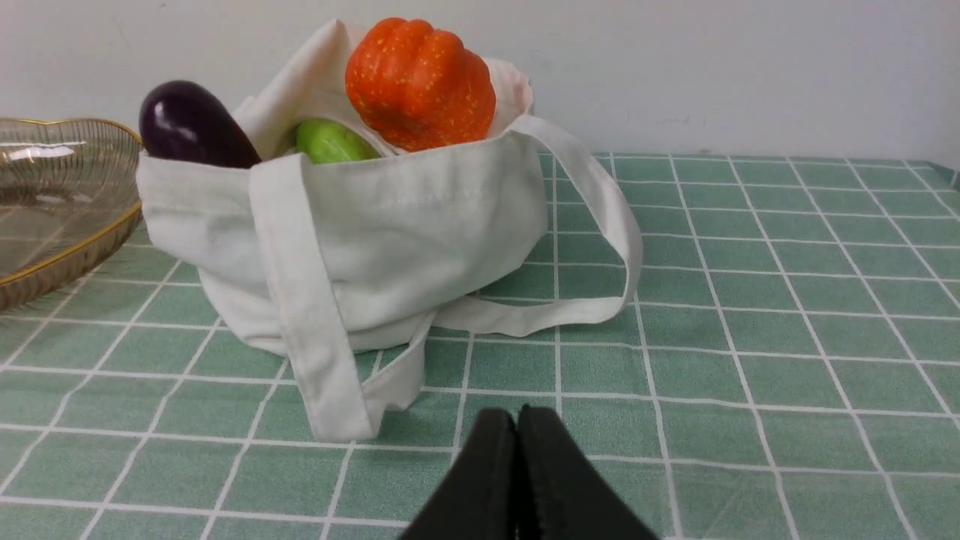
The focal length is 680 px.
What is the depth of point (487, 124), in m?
0.386
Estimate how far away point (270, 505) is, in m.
0.287
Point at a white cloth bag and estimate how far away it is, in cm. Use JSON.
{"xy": [345, 252], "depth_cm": 30.6}
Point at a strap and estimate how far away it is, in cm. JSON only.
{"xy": [478, 316], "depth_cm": 38.5}
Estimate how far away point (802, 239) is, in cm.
47.1
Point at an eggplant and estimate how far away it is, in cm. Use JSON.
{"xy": [191, 132], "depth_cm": 31.3}
